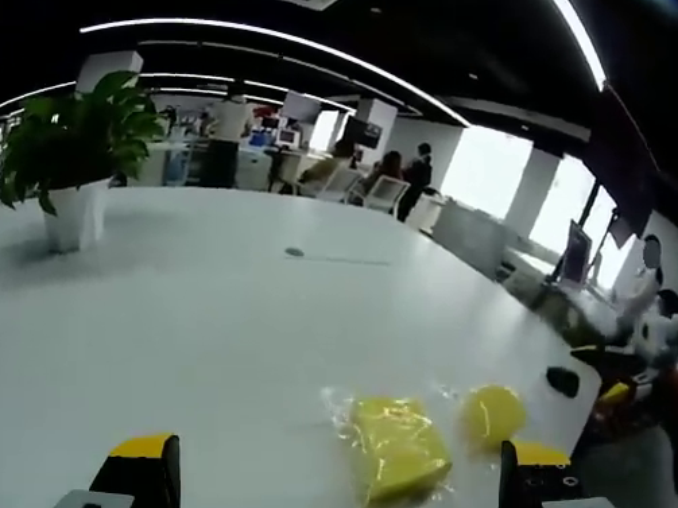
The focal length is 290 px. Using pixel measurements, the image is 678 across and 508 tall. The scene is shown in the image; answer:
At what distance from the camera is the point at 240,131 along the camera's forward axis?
2474 millimetres

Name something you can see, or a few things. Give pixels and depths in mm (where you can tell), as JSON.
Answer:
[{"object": "white pot", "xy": [76, 218]}, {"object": "squarish yellow block", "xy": [395, 446], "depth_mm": 181}, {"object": "rounded yellow block", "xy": [492, 414], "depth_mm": 241}]

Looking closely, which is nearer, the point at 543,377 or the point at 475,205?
the point at 543,377

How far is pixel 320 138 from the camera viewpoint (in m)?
6.782

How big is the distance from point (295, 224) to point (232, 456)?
2.150ft

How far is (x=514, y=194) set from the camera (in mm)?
4360

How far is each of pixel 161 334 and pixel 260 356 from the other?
122mm

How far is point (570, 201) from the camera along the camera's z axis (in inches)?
137.56

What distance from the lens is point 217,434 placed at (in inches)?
7.33

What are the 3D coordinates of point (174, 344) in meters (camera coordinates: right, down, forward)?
(-0.182, 0.091, 0.264)

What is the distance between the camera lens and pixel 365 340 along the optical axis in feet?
1.235

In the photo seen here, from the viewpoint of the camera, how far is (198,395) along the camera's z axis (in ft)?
0.712

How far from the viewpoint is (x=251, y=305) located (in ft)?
1.238

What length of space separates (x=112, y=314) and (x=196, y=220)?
15.55 inches

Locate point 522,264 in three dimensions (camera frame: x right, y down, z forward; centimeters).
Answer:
(144.2, 2.3, 192.3)

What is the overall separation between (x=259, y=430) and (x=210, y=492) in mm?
75

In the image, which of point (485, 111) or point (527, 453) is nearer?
point (527, 453)

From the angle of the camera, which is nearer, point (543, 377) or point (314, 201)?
point (543, 377)
